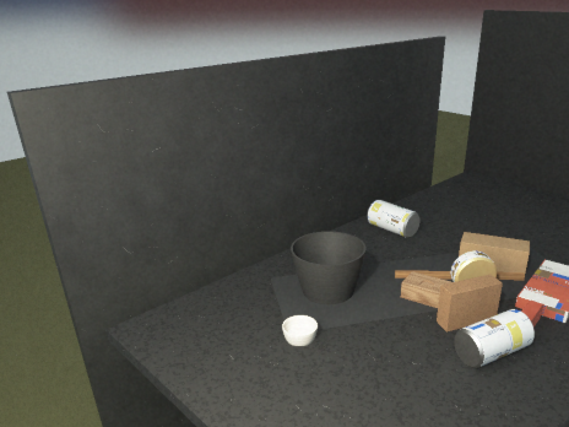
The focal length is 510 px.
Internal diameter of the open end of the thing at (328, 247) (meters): 0.14
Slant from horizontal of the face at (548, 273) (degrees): 0
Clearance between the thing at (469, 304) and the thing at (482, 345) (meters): 0.04
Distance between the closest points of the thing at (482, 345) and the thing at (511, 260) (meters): 0.22
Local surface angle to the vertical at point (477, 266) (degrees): 1
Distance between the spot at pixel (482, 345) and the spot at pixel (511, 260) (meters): 0.35
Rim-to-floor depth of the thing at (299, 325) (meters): 0.02
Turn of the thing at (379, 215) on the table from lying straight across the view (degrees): 50
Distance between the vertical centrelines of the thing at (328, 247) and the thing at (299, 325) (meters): 0.17
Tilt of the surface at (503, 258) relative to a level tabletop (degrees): 90
